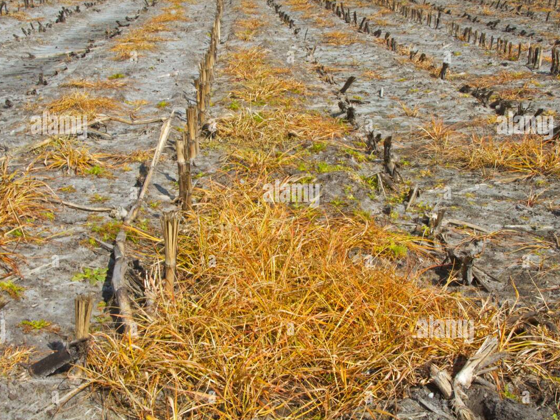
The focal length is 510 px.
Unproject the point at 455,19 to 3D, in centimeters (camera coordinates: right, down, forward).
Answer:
(595, -646, 1738)

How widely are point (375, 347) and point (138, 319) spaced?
171cm

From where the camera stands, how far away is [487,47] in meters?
12.7

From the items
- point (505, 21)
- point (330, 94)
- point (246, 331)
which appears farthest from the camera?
point (505, 21)

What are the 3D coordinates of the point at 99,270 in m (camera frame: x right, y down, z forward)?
(-1.56, 0.52, 4.47)

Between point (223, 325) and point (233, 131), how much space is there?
4.18m

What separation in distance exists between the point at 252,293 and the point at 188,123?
330 cm

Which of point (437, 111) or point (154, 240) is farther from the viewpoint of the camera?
point (437, 111)

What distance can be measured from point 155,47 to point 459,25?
8.94 m

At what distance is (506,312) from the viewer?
156 inches

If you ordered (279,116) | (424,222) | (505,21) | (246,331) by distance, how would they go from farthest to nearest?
1. (505,21)
2. (279,116)
3. (424,222)
4. (246,331)

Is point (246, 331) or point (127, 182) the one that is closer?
point (246, 331)

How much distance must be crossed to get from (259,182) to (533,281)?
2.98m

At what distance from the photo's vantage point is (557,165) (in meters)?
6.27

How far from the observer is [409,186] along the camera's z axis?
20.0ft

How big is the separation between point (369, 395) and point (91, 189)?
405 cm

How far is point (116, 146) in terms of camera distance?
6.99 meters

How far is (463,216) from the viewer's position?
5.47m

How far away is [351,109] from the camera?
315 inches

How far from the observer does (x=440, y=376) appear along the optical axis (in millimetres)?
3266

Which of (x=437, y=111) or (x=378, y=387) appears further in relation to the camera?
(x=437, y=111)

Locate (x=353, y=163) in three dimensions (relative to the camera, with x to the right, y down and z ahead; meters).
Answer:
(0.93, -0.58, 6.50)

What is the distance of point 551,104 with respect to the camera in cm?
856
